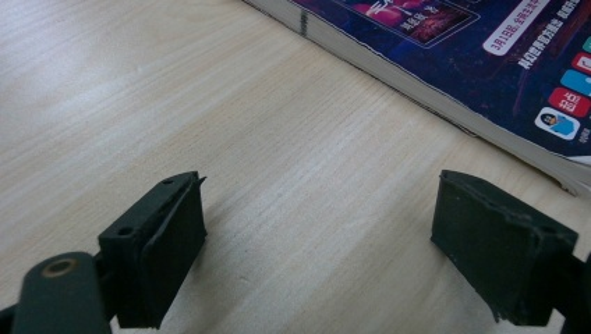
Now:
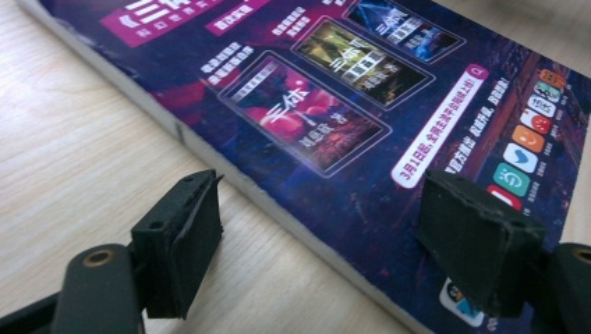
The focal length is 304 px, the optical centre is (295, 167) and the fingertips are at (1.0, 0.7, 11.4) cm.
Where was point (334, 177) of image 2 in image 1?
[433, 48]
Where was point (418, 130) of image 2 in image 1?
[505, 15]
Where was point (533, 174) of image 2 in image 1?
out of view
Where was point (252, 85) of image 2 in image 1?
out of view
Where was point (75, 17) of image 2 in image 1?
out of view
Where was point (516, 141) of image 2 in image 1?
out of view
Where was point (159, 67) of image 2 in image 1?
out of view
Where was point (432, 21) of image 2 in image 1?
out of view
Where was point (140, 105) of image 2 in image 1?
[265, 10]
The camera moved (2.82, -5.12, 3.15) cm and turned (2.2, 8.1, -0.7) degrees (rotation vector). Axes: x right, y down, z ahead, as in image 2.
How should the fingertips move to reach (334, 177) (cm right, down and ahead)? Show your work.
In image 1: (433, 48)
Lens distortion: small
Without the rotation = (433, 48) rotated by (-2.2, -8.1, 0.7) degrees = (384, 68)
Parallax in y = 68 - 177 = -109 px
Pixels from centre = 68 - 167 = -99 px
Depth = (focal length * move down - pixels from centre * move ahead) / parallax = (304 * (-5.12) - (-99) * 3.15) / (-109) = (-1556.48 - (-311.85)) / (-109) = -1244.63 / (-109) = 11.4 cm
Right of the camera = (x - centre x) * depth / focal length = (334 - 295) * 11.4 / 304 = 1.5 cm
Down from the camera = (y - centre y) * depth / focal length = (177 - 167) * 11.4 / 304 = 0.4 cm
From the fingertips = (right, down, depth) - fingertips = (1.5, 0.4, 11.4) - (1.0, 0.7, 11.4) = (0.5, -0.3, 0.0) cm
Between the fingers? yes
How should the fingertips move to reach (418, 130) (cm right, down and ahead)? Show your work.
In image 1: (505, 15)
Lens distortion: small
Without the rotation = (505, 15) rotated by (-2.2, -8.1, 0.7) degrees = (445, 43)
Parallax in y = 43 - 130 = -87 px
Pixels from centre = 43 - 167 = -124 px
Depth = (focal length * move down - pixels from centre * move ahead) / parallax = (304 * (-5.12) - (-124) * 3.15) / (-87) = (-1556.48 - (-390.6)) / (-87) = -1165.88 / (-87) = 13.4 cm
Right of the camera = (x - centre x) * depth / focal length = (418 - 295) * 13.4 / 304 = 5.4 cm
Down from the camera = (y - centre y) * depth / focal length = (130 - 167) * 13.4 / 304 = -1.6 cm
From the fingertips = (right, down, depth) - fingertips = (5.4, -1.6, 13.4) - (1.0, 0.7, 11.4) = (4.4, -2.3, 2.0) cm
Between the fingers? no
